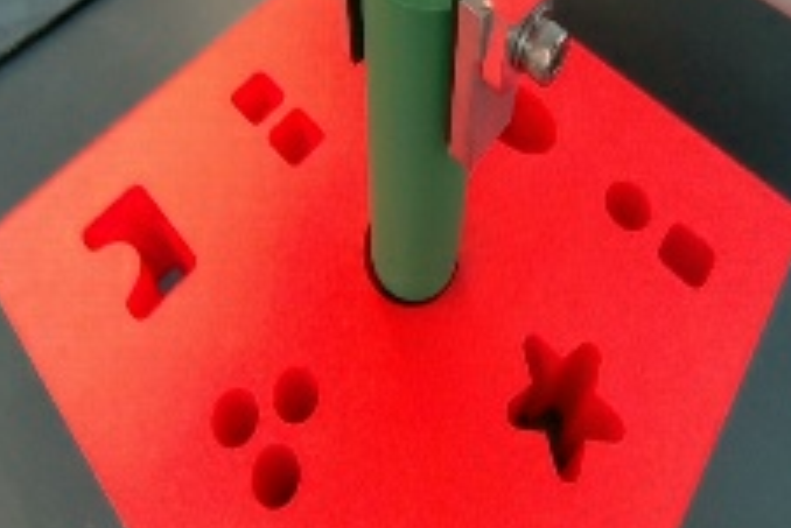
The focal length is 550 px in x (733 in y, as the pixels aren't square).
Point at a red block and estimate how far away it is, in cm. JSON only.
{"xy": [285, 445], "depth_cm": 17.2}
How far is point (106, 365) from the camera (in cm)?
18.2
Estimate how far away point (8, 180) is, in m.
0.276
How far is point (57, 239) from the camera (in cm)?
20.3
